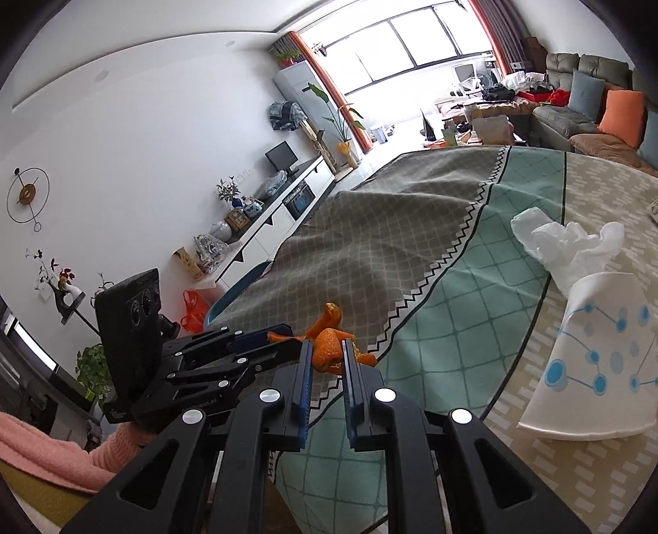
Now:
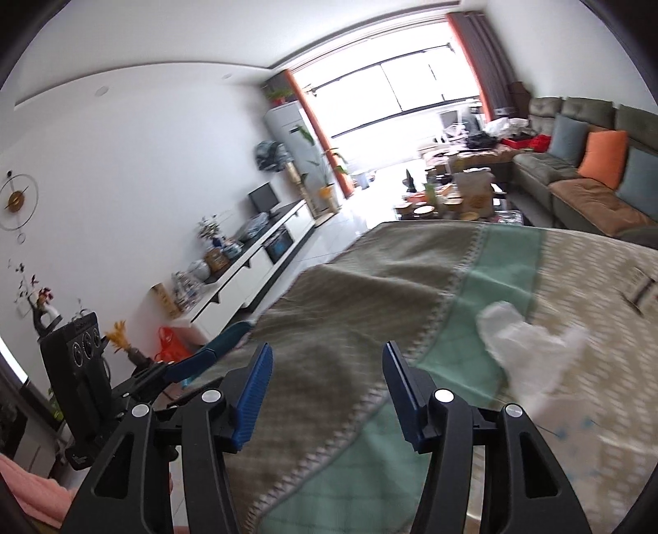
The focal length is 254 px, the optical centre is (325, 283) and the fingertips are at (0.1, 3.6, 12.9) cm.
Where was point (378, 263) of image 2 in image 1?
[401, 184]
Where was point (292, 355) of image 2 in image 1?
[317, 271]
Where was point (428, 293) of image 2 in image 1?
[457, 202]
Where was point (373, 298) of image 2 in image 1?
[399, 212]
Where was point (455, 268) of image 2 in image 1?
[481, 182]
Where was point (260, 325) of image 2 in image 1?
[282, 251]
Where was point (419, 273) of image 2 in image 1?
[445, 188]
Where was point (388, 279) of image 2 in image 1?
[413, 193]
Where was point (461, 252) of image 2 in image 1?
[485, 171]
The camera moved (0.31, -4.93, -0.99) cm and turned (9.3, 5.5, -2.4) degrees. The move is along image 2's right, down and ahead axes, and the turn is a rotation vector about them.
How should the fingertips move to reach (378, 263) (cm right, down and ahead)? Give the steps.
In image 1: (401, 184)
Lens distortion: too large to triangulate
Depth by eye ≈ 35.0 cm
Right of the camera = (x - centre x) · depth / focal length = (378 - 325) · 35.0 / 254 = 7.3 cm
Down from the camera = (y - centre y) · depth / focal length = (263 - 283) · 35.0 / 254 = -2.8 cm
Offset = (right, down, depth) - fingertips = (7.3, -2.8, 35.0) - (0.1, 3.6, 12.9) = (7.2, -6.4, 22.1) cm
Is that point where the fingertips would close? no
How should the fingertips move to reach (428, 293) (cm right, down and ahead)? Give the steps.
In image 1: (457, 202)
Lens distortion: too large to triangulate
Depth by eye ≈ 25.5 cm
Right of the camera ≈ 11.1 cm
Down from the camera ≈ 1.1 cm
Offset = (right, down, depth) - fingertips = (11.1, 1.1, 25.5) - (0.1, 3.6, 12.9) = (11.0, -2.5, 12.6) cm
Is that point where the fingertips would close? no
